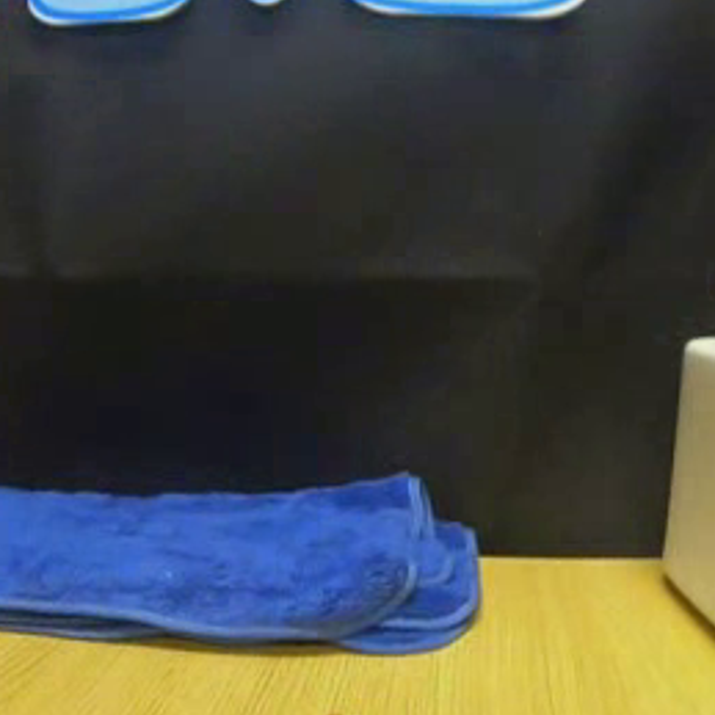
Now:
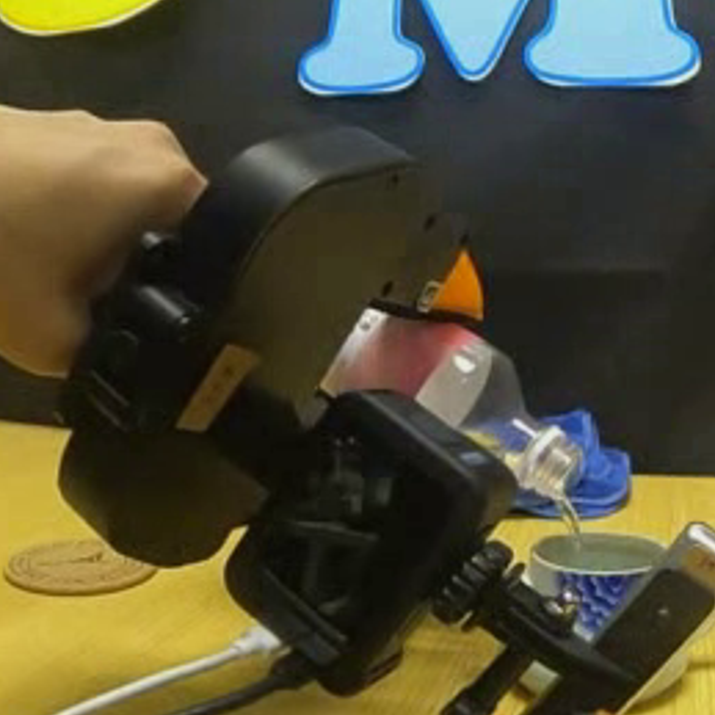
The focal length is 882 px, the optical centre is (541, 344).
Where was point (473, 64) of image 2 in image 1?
out of view
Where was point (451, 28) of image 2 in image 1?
out of view
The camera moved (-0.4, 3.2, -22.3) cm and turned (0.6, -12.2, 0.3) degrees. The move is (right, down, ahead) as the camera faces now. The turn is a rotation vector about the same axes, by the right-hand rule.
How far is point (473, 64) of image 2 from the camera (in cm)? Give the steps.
Same point in image 1: out of view, so can't triangulate
Depth ~ 73.6 cm
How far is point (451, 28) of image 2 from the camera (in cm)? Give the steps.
Same point in image 1: out of view, so can't triangulate
Depth ~ 73.4 cm
